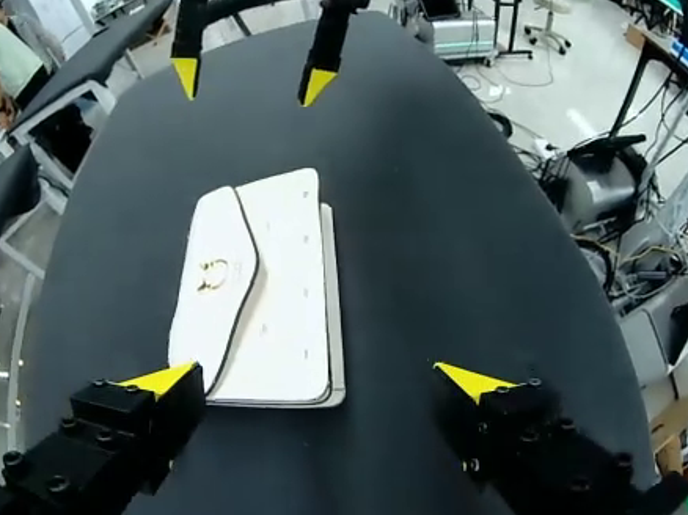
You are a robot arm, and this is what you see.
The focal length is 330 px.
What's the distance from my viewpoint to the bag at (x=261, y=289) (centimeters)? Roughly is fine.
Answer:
Approximately 24 cm
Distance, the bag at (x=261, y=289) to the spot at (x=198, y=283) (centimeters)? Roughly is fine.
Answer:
Approximately 6 cm
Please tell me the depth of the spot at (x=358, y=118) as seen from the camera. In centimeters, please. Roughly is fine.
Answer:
Approximately 42 cm
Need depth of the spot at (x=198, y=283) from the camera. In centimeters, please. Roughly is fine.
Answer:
Approximately 25 cm
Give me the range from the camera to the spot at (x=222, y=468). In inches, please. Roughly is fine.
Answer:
Approximately 9 in
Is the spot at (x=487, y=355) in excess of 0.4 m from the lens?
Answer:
Nope
